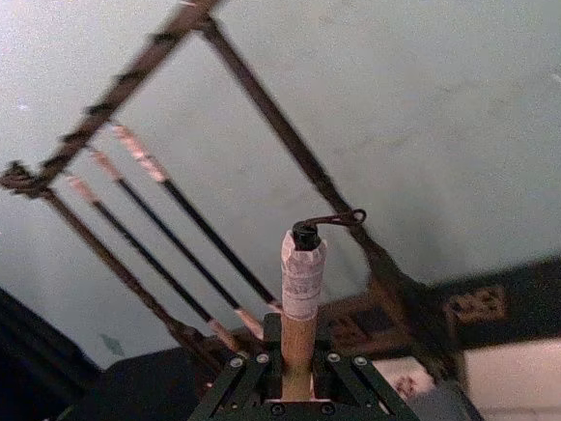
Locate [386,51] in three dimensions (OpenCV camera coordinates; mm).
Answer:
(84, -126, 297)

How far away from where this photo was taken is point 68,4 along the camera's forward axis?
0.373m

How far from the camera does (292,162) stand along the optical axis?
39.1cm

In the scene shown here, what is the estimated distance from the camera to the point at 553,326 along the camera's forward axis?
296 mm

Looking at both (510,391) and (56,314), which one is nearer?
(510,391)

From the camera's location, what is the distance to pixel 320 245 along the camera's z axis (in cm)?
12.3

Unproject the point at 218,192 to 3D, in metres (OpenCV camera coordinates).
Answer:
(-0.073, -0.021, 0.452)

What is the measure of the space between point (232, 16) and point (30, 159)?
1.321 ft

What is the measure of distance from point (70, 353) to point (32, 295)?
0.173 m

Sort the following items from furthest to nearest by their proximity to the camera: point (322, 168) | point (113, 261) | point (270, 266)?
1. point (270, 266)
2. point (113, 261)
3. point (322, 168)

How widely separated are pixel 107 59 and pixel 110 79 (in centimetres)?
2.2

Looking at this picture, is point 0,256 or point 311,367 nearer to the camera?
point 311,367

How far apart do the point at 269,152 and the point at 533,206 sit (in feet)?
0.810

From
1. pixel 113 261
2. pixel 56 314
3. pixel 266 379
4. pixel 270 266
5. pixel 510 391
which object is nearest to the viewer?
pixel 266 379

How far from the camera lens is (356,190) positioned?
38.4 centimetres

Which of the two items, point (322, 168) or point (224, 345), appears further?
point (224, 345)

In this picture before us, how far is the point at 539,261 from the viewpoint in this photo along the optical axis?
1.168ft

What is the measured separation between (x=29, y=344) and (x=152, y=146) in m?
0.711

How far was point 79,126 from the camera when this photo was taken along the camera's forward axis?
29.1 cm

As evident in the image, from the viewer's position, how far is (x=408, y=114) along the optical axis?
0.321 metres

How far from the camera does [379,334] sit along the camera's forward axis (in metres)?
0.322

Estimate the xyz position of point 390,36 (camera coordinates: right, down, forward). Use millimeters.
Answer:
(85, -135, 290)

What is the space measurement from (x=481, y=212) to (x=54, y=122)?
0.506 metres
